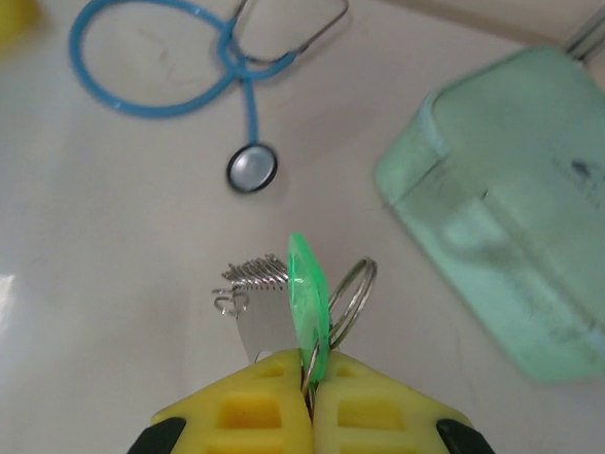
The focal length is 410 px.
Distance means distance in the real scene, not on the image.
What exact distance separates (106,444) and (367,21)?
1.598 ft

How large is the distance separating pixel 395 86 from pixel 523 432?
1.149ft

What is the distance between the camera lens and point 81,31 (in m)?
0.35

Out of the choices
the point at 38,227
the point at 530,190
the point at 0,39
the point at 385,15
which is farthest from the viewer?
the point at 385,15

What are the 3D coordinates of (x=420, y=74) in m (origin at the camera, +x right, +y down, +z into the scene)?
(0.137, -0.176, 0.466)

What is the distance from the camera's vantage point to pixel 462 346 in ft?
1.09

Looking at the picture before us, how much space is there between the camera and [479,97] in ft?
1.09

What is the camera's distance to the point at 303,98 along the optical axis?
1.307 ft

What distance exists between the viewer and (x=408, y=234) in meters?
0.36

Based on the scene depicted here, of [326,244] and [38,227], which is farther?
[326,244]

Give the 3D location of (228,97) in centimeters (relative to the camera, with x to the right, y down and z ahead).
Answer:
(-6.8, -11.9, 37.3)

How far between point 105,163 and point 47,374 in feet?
0.51

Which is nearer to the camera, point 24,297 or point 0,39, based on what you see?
point 24,297

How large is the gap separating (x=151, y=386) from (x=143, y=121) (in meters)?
0.21

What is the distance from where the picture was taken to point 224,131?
1.167 feet

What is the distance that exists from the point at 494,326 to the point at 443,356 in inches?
1.97

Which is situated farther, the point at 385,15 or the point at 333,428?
the point at 385,15

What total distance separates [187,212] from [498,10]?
538 mm

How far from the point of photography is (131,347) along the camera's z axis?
0.861 feet

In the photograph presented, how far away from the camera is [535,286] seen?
28.7 cm

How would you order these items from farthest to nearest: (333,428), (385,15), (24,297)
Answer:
(385,15) > (24,297) > (333,428)

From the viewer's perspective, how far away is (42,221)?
0.28 m

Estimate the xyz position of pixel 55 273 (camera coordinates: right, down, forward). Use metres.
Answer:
(-0.165, 0.031, 0.269)
